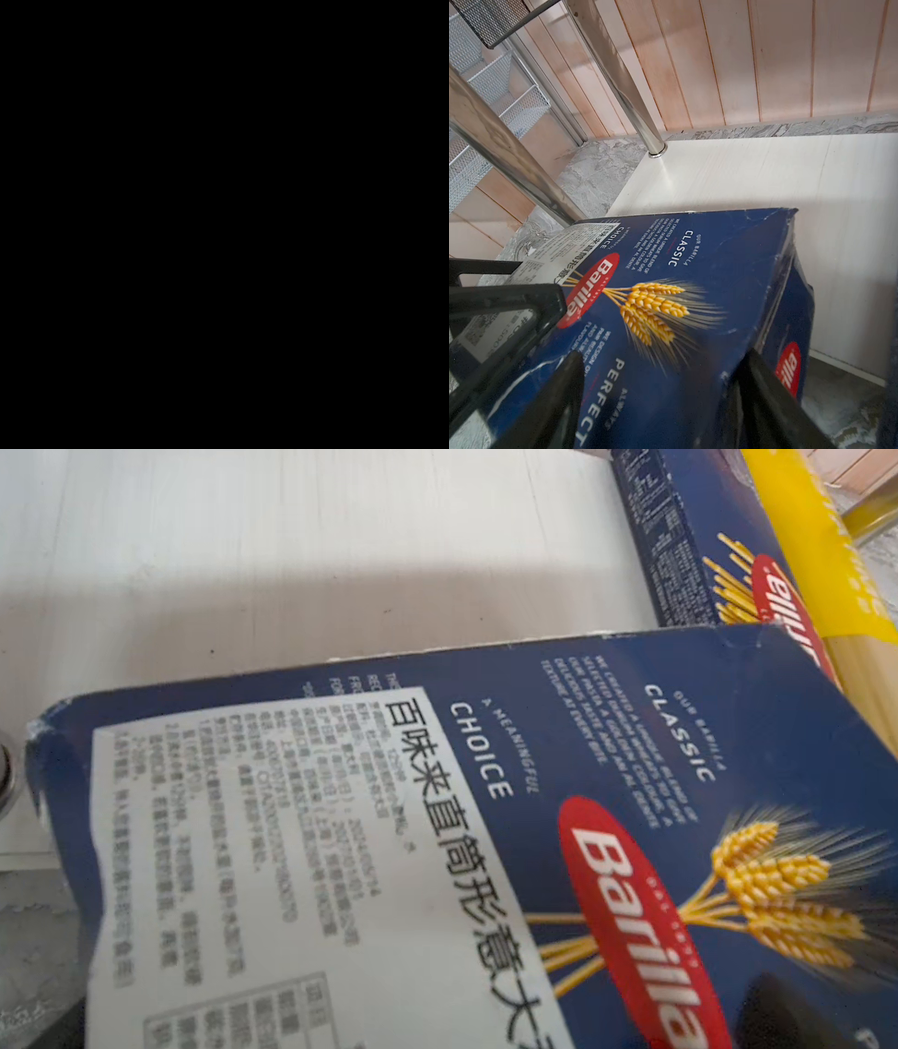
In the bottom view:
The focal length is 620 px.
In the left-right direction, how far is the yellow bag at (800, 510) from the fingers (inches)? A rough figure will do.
Right: 8 inches
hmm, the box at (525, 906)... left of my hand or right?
Right
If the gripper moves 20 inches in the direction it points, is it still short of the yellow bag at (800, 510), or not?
No
